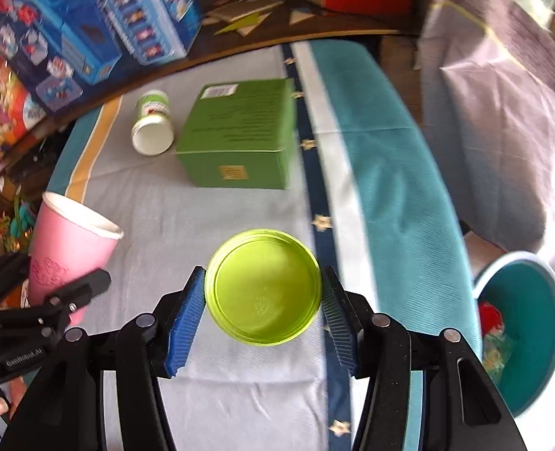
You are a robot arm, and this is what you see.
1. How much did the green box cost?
I can't tell what the green box cost from this photo.
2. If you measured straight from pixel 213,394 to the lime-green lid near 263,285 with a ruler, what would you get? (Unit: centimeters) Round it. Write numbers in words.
Thirteen centimetres
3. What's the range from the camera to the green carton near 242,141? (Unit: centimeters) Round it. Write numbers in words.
Twenty centimetres
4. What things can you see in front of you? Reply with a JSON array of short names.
["round lime-green object", "green box", "small white container with a green label", "pink cup", "teal container", "striped cloth with stars", "blue printed packaging", "black gripper fingers"]
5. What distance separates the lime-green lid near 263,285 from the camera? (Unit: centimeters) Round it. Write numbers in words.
Twelve centimetres
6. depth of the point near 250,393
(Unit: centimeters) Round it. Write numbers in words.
Seventeen centimetres
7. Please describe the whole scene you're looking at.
A surface covered by a grey, navy, white and teal striped cloth with stars holds a green box and a small white container, and a round lime-green object is between my gripper fingers. Another black gripper is by a pink cup on the left, and a teal container stands at the right. Colourful blue packaging is at the top left.
